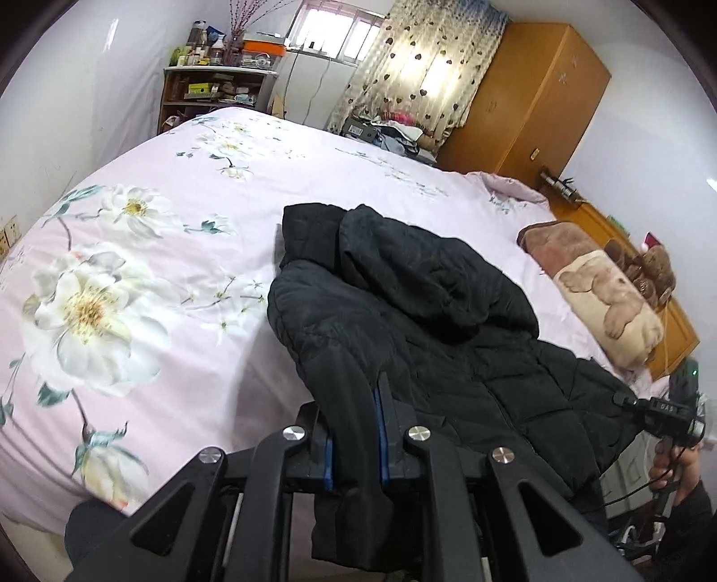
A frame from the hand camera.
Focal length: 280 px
Measured in 3D, the distance from the surface at (253, 224) to the surface at (244, 365) is 26.2 cm.
Measured from the camera, the closer of the surface at (244, 365) and the surface at (253, 224) is the surface at (244, 365).
Looking at the surface at (172, 293) and the surface at (500, 187), the one further back is the surface at (500, 187).
As the crow flies, the surface at (172, 293) to the surface at (223, 387) is 13.4 cm.
Of the surface at (509, 180) and the surface at (223, 387), the more remote from the camera is the surface at (509, 180).
By my estimate, the surface at (541, 154) is 127.8 cm from the camera.
